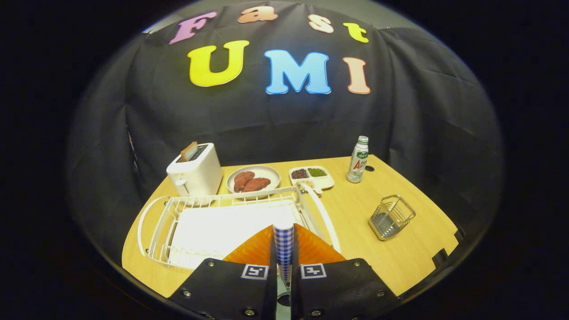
1. Any idea how far the white divided dish at (311, 176) is from the white toaster at (195, 172) in millimetres? Leave out the unit.
386
2. Any idea how far the plate at (284, 243) is from the small bottle at (358, 160) in millimetres? Leave out the unit.
466
3. Any idea how far point (194, 219) is from point (270, 214) in millimetres? Leave out the unit.
224
